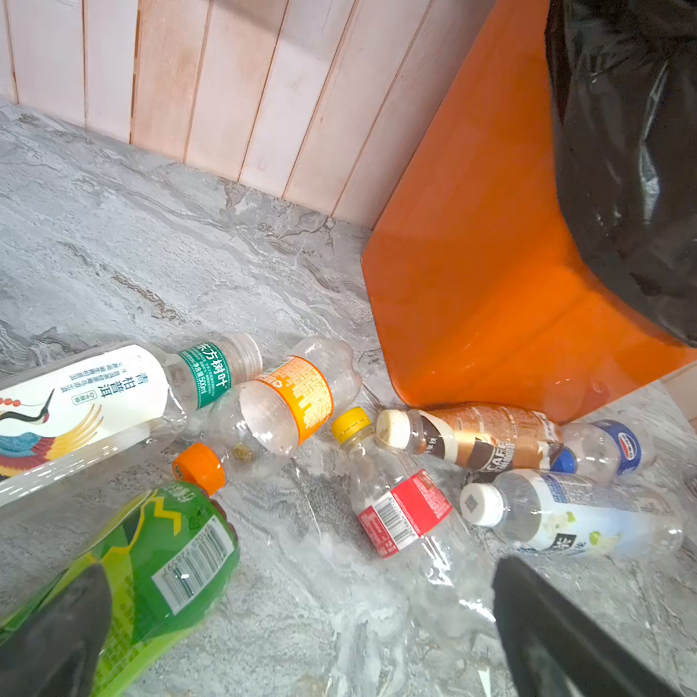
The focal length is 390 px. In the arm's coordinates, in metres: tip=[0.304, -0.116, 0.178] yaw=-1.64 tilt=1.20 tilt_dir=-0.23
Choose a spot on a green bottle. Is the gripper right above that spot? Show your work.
Green bottle: at (154, 560)
Where the gripper would land: (184, 662)
Error right in the picture ≈ -0.029 m
Error up in the picture ≈ 0.028 m
Picture right, in the arm's axes = (cos(yaw), sin(yaw)) = (cos(-1.64), sin(-1.64)) = (-0.069, -0.998)
Picture up, in the arm's axes = (-sin(yaw), cos(yaw)) = (0.998, -0.069)
Move = error right × picture right + error up × picture up = -0.029 × (-0.069, -0.998) + 0.028 × (0.998, -0.069) = (0.030, 0.027) m
Goal = tip + move = (0.304, -0.116) + (0.030, 0.027) = (0.334, -0.089) m
Distance to move = √(0.030² + 0.027²) = 0.040 m
Lined up (within 0.02 m)? 0.040 ≥ 0.02, so no
